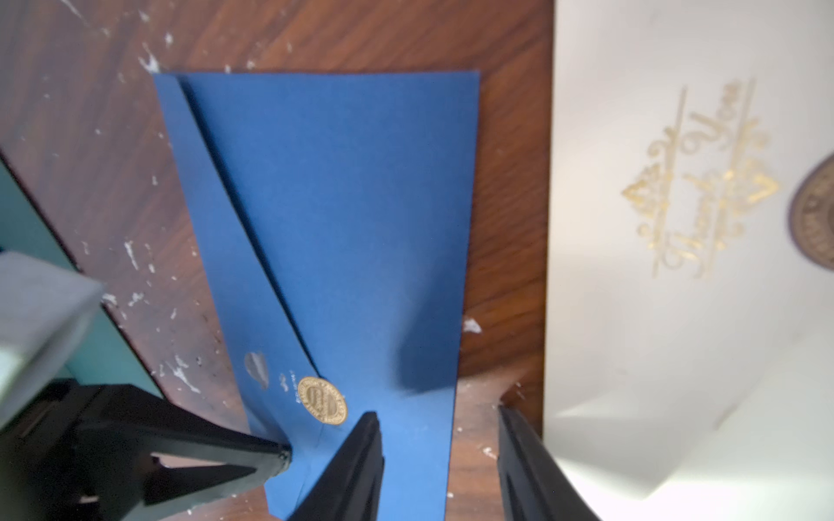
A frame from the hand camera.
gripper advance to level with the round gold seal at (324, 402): 27 millimetres
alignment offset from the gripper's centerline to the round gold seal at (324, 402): left 45 millimetres, down 24 millimetres
